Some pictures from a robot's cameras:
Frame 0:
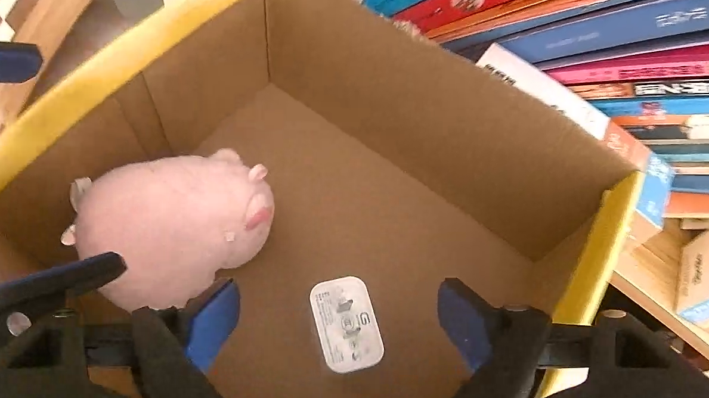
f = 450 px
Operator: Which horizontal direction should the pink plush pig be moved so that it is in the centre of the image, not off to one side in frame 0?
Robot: Right
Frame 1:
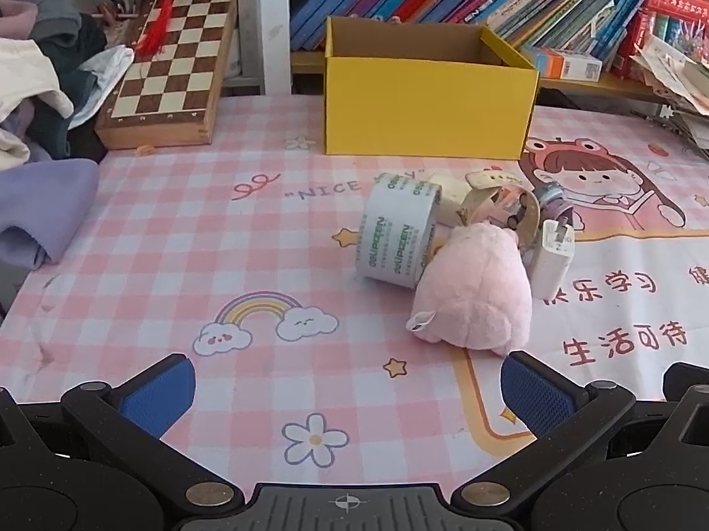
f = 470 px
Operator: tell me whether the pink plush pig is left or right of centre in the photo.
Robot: Right
